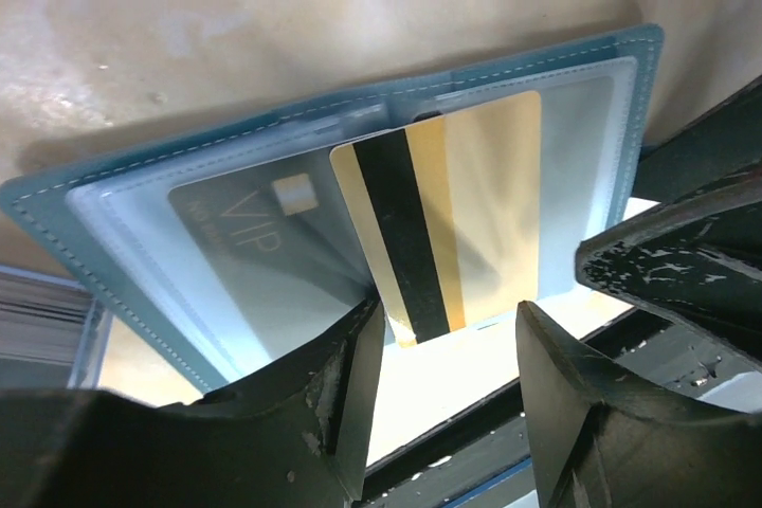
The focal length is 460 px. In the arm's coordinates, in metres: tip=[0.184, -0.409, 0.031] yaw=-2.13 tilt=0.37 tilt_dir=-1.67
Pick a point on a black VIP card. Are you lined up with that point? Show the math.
Black VIP card: at (262, 214)
Spot straight below the gripper: (440, 299)
Offset right in the picture ≈ -0.046 m
Offset up in the picture ≈ 0.045 m
Picture right, in the arm's axes = (cos(yaw), sin(yaw)) = (cos(-2.13), sin(-2.13)) = (-0.531, -0.848)
Picture up, in the arm's axes = (-sin(yaw), cos(yaw)) = (0.848, -0.531)
Move = offset right · picture right + offset up · picture up = -0.046 · (-0.531, -0.848) + 0.045 · (0.848, -0.531) = (0.063, 0.015) m
New position = tip + move = (0.184, -0.409) + (0.063, 0.015) = (0.247, -0.394) m
Distance to move = √(0.063² + 0.015²) = 0.065 m
Lined up (within 0.02 m)? 0.065 ≥ 0.02, so no
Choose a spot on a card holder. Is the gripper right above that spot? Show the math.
Card holder: at (194, 339)
Spot straight below the gripper: (440, 299)
Offset right in the picture ≈ -0.076 m
Offset up in the picture ≈ 0.006 m (as if seen from straight overhead; perspective puts the point's pixel below the landing spot)
Picture right, in the arm's axes = (cos(yaw), sin(yaw)) = (cos(-2.13), sin(-2.13)) = (-0.531, -0.848)
Picture up, in the arm's axes = (-sin(yaw), cos(yaw)) = (0.848, -0.531)
Move = offset right · picture right + offset up · picture up = -0.076 · (-0.531, -0.848) + 0.006 · (0.848, -0.531) = (0.045, 0.061) m
New position = tip + move = (0.184, -0.409) + (0.045, 0.061) = (0.229, -0.348) m
Distance to move = √(0.045² + 0.061²) = 0.076 m
Lined up (within 0.02 m)? 0.076 ≥ 0.02, so no
